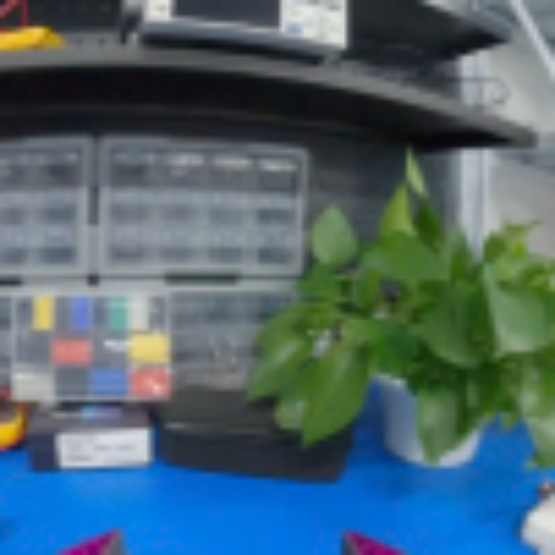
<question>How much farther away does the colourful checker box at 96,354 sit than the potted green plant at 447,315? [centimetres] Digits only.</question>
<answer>16.2</answer>
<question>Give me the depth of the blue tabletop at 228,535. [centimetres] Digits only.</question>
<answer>38.8</answer>
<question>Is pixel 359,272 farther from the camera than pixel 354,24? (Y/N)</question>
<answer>N</answer>
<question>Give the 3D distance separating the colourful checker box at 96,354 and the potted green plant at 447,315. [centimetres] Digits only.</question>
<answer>39.5</answer>
